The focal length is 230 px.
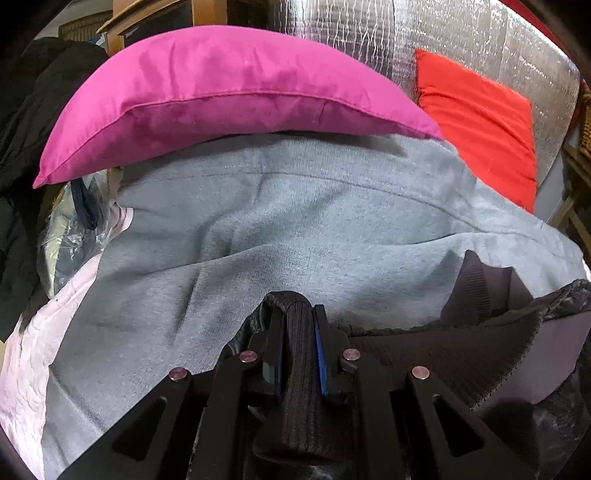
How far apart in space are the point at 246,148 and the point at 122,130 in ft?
0.405

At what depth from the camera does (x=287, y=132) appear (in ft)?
0.689

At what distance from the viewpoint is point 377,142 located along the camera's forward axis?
228mm

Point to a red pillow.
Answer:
[480, 122]

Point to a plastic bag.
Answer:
[70, 236]

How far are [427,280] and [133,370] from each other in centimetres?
27.0

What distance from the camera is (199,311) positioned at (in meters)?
0.165

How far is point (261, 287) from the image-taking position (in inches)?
6.94

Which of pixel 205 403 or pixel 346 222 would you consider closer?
pixel 205 403

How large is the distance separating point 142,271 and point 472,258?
1.073 ft

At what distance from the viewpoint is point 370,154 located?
218 mm

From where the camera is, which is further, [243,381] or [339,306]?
[339,306]

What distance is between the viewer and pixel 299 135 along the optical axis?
0.209 meters

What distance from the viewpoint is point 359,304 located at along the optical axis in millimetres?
172

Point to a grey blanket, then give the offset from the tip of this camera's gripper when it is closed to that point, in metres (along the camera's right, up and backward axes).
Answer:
(258, 229), offset (-0.034, 0.056, -0.078)

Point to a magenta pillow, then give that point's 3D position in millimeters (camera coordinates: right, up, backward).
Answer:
[221, 96], at (-52, 109, -126)

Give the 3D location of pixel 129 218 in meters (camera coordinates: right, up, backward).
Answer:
(-0.210, 0.044, -0.230)

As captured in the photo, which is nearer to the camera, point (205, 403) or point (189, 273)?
point (205, 403)

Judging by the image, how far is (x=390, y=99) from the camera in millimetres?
154

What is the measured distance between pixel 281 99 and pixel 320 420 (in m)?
0.186

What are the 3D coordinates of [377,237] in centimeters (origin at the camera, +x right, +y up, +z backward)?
(7.8, 1.4, -20.6)
